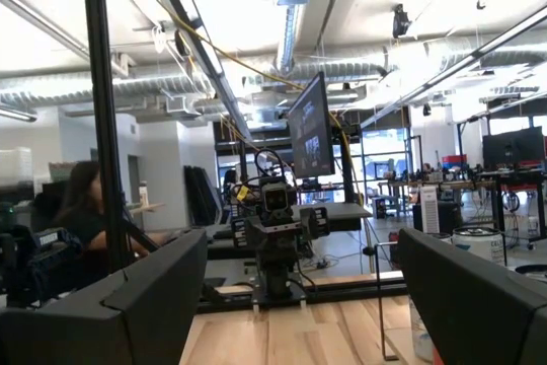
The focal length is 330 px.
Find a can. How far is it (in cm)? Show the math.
Location: (478, 239)
Edges: (454, 230), (502, 248)
Size in the image = √((502 − 454)² + (248 − 230)²) = 51 px
Physical size ≈ 6.8 cm
Depth = focal length × physical size / size in the image = 330 × 6.8 / 51 = 44.0 cm
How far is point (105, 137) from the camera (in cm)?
68.2
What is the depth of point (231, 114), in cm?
429.0
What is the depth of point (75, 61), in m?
3.674
